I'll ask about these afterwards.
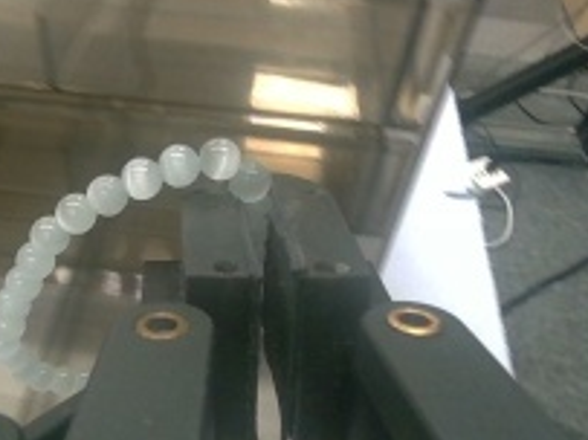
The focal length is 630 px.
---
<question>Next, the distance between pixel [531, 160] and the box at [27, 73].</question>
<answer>141.3 centimeters</answer>
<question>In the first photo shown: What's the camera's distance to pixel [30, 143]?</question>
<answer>14.5 centimeters</answer>
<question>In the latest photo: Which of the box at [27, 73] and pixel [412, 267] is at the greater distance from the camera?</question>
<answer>pixel [412, 267]</answer>
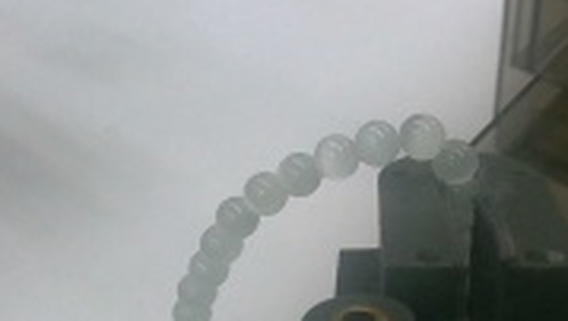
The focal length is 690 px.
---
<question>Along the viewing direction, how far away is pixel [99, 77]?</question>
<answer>29.8 centimeters</answer>
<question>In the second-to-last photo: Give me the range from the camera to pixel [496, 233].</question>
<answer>126.1 centimeters</answer>
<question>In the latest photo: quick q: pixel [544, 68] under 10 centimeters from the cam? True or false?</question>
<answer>false</answer>
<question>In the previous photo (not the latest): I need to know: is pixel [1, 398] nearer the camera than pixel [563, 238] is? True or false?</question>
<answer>true</answer>
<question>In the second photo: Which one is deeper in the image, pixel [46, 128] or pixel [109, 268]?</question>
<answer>pixel [46, 128]</answer>
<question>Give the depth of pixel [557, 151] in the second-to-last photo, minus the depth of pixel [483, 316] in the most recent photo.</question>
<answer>137.3 centimeters</answer>
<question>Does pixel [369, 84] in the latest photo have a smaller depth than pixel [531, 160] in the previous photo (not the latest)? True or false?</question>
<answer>true</answer>
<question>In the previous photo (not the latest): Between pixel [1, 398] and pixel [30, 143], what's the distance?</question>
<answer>6.9 centimeters</answer>
